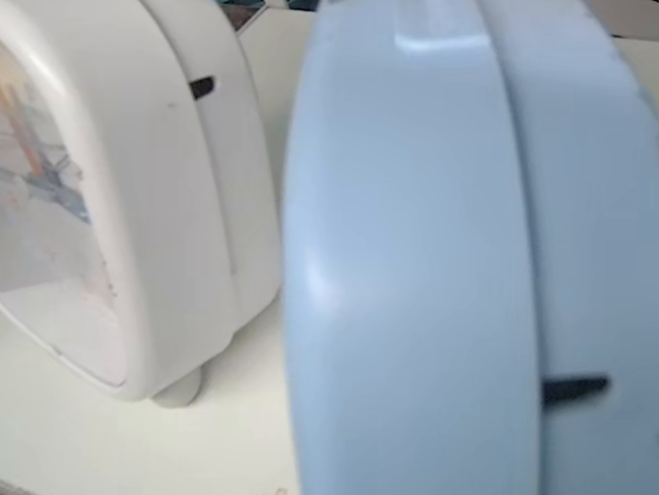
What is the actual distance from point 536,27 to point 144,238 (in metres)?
0.090

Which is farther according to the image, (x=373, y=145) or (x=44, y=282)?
(x=44, y=282)

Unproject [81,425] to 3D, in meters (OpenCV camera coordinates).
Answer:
(-0.057, 0.039, 0.193)

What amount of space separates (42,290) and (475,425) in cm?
16.4

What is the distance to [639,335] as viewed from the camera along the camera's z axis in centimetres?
6.0

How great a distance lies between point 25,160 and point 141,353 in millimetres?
54

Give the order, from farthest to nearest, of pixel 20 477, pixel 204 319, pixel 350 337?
pixel 20 477 → pixel 204 319 → pixel 350 337

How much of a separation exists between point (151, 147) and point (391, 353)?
8.7 cm

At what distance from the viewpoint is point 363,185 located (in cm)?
6.4

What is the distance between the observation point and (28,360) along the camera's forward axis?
214 mm

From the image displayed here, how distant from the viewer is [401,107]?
0.067 metres

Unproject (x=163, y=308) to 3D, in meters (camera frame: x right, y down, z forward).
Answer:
(-0.031, 0.010, 0.152)

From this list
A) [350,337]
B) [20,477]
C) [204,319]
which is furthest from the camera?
[20,477]

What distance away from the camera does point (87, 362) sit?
186 mm

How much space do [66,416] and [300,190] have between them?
15.0 centimetres

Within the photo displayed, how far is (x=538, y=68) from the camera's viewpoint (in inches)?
2.75

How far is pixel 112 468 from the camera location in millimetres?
181

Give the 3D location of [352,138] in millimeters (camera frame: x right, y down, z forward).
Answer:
(3, -10, 66)

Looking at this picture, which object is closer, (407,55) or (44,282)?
(407,55)

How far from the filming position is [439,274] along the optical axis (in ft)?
0.200

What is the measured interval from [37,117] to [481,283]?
0.428 ft

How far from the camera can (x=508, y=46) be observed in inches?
2.87
